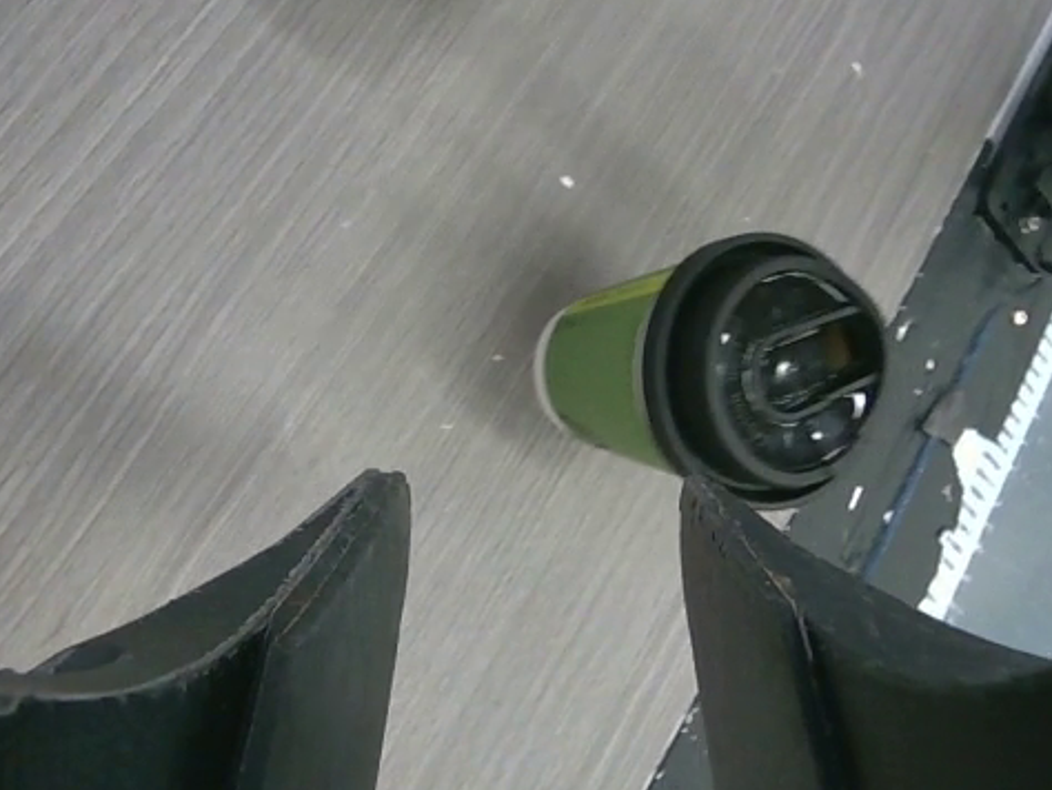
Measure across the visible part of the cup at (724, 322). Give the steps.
Real size ≈ 7.9 cm
Edges: (671, 472), (757, 234)
Size in pixels = √((757 − 671)² + (472 − 234)²) = 253 px
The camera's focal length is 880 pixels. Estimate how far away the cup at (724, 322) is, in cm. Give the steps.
Depth = focal length × real size ÷ size in pixels = 880 × 7.9 ÷ 253 = 27.5 cm
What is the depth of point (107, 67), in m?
0.283
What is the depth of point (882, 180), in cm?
45.5
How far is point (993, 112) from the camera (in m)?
0.497
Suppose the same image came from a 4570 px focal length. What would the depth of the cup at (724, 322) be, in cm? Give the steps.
Depth = focal length × real size ÷ size in pixels = 4570 × 7.9 ÷ 253 = 142.7 cm
